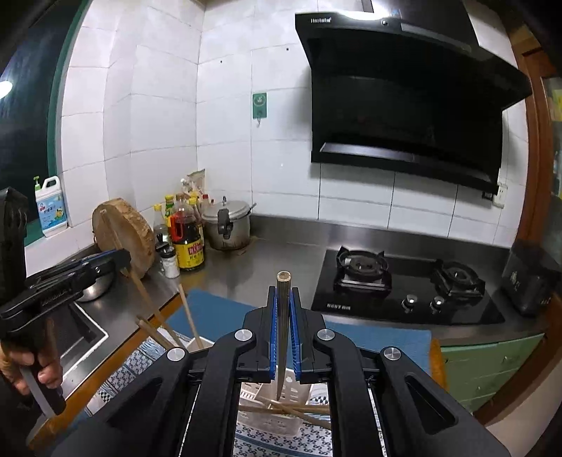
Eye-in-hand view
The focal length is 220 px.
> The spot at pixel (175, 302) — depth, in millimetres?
~598 mm
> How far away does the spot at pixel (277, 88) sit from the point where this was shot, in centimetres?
~80.3 cm
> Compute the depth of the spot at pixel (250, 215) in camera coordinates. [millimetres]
~1057 mm
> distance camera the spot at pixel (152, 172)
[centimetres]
~77.8 cm
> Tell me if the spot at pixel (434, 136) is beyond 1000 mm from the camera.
No
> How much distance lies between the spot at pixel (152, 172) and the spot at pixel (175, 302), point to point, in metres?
~0.561 m
